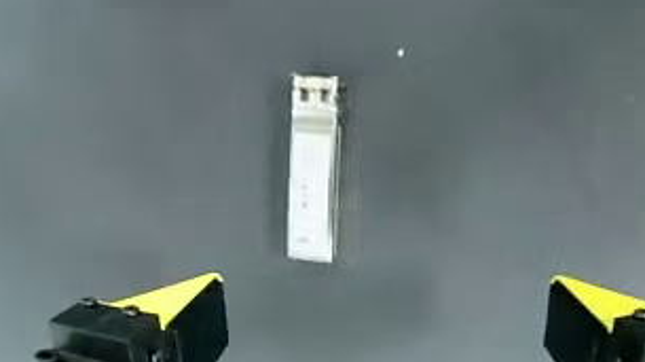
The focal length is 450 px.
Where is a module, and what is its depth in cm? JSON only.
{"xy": [311, 168], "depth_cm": 12.9}
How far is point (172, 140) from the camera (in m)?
0.14
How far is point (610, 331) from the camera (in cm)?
7.2
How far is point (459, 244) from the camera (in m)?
0.13
